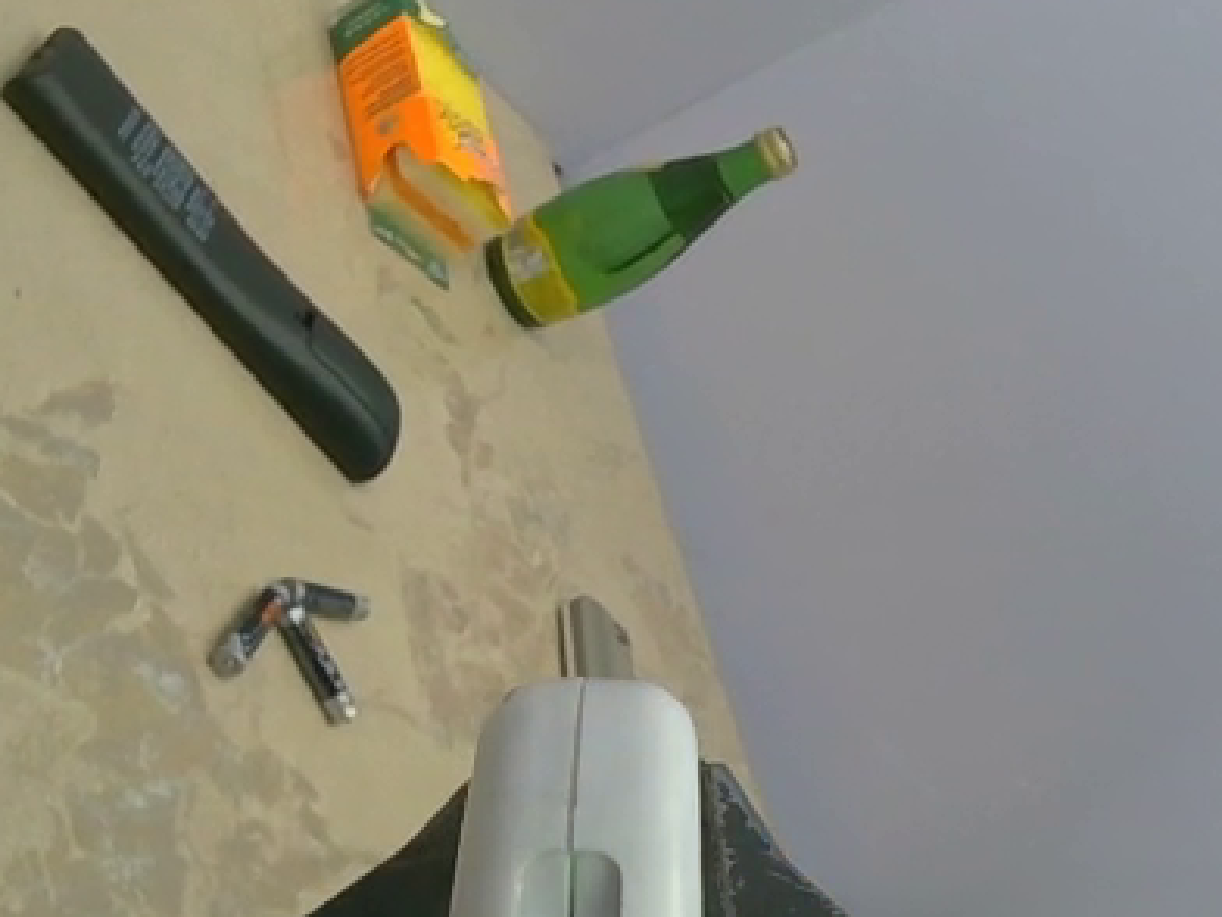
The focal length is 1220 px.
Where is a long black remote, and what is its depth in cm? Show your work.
Position in the image: (70, 95)
Endpoints: (35, 58), (388, 457)
Size in the image = √((388 − 35)² + (457 − 58)²) = 533 px
Physical size ≈ 17.7 cm
Distance from the camera = focal length × physical size / size in the image = 1220 × 17.7 / 533 = 40.5 cm
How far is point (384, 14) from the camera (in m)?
0.613
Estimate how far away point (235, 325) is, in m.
0.432
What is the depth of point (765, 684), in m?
0.871
